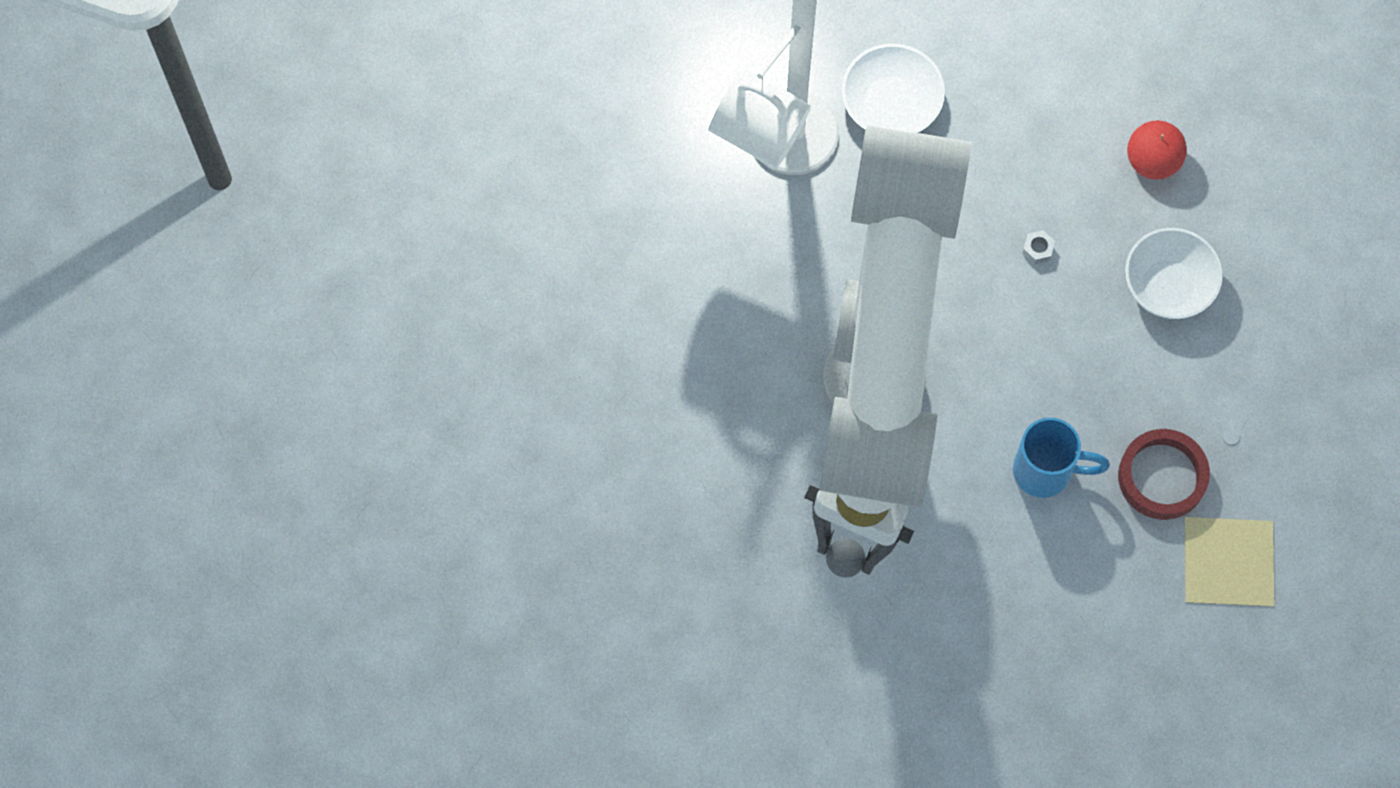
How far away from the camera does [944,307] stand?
10.744 feet

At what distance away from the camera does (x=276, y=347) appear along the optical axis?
3.26m

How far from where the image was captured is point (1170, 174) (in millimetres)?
3293

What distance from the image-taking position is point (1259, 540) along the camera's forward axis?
10.448 ft

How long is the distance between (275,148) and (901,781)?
1.02 meters

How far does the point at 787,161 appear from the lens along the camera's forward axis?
331.7cm

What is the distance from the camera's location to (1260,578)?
3.17m

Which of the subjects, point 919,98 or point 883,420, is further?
point 919,98

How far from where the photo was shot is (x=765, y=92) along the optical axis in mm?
3032

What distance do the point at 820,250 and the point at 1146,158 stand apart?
385 millimetres

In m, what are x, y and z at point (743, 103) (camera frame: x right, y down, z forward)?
(0.046, -0.310, 3.067)

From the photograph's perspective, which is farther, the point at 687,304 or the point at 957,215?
the point at 687,304

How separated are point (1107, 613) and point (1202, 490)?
0.17m

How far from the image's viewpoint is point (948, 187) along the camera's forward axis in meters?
2.54

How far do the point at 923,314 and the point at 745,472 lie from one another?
2.180ft

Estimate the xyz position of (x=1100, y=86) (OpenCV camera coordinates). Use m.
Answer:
(0.468, -0.359, 3.364)

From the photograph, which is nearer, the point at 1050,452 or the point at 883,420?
the point at 883,420
